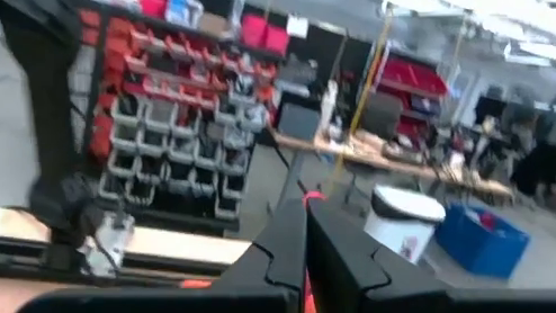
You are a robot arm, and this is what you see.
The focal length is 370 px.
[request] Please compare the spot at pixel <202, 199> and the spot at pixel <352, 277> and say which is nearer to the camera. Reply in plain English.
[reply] Of the two, the spot at pixel <202, 199> and the spot at pixel <352, 277>, the one nearest the camera is the spot at pixel <352, 277>.
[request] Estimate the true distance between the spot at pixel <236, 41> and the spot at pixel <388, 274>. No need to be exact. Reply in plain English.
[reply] The distance separating the spot at pixel <236, 41> and the spot at pixel <388, 274> is roughly 2.3 m.
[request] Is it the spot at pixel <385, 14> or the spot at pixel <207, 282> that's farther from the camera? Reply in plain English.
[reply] Between the spot at pixel <385, 14> and the spot at pixel <207, 282>, the object deeper in the scene is the spot at pixel <385, 14>.
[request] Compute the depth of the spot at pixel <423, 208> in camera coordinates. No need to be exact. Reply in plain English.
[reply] The spot at pixel <423, 208> sits 2.2 m from the camera.
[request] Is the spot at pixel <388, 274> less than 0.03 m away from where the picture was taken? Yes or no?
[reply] no
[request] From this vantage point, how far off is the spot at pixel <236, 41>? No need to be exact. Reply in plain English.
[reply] From the lens, the spot at pixel <236, 41> is about 2.2 m away.
